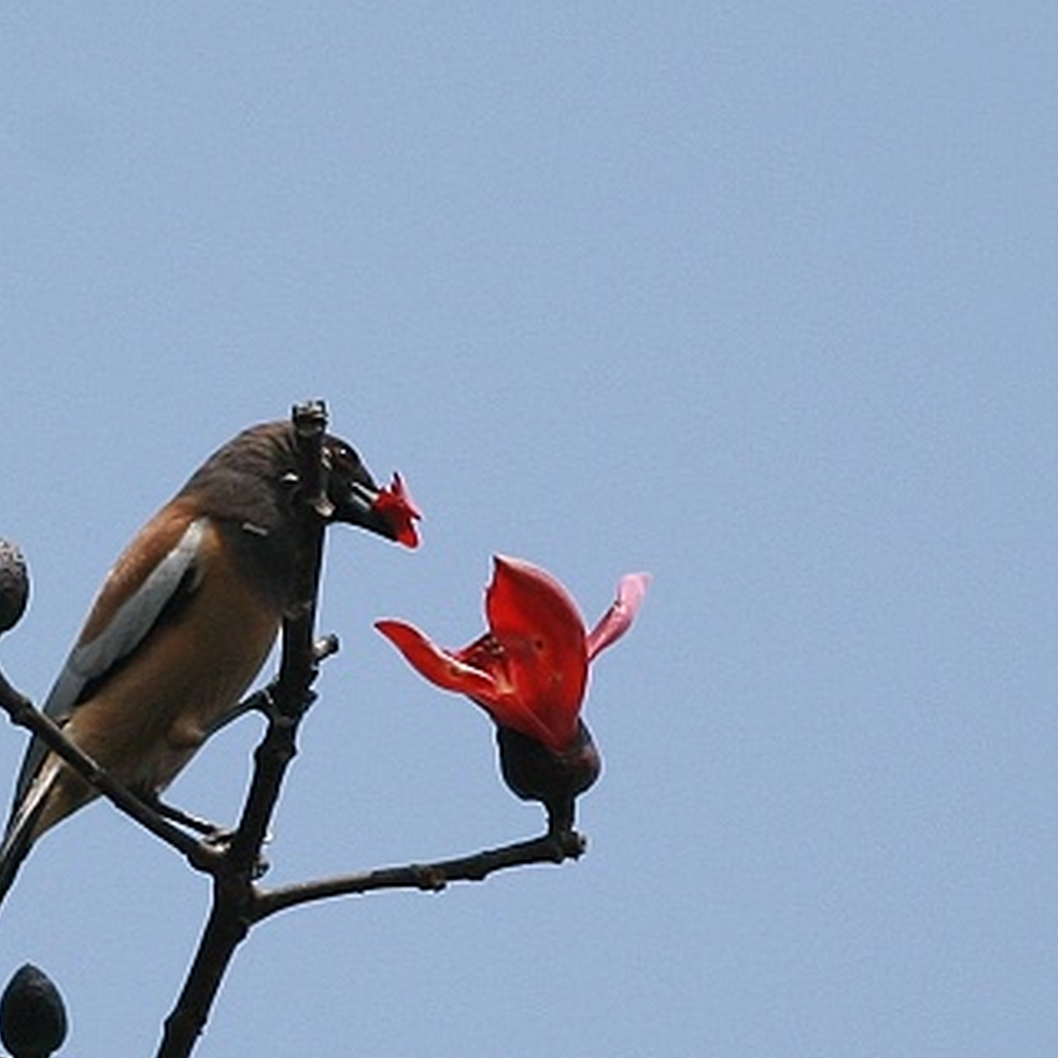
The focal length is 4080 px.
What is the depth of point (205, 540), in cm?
233.4
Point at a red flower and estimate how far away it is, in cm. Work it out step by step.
Position in the image: (527, 652)
Edge pixels: (418, 671), (635, 616)
Size in the image = sqrt((635 - 418)^2 + (671 - 616)^2) = 224 px
Real size ≈ 9.2 cm
Distance from the camera = focal length * real size / size in the image = 4080 * 9.2 / 224 = 167.6 cm
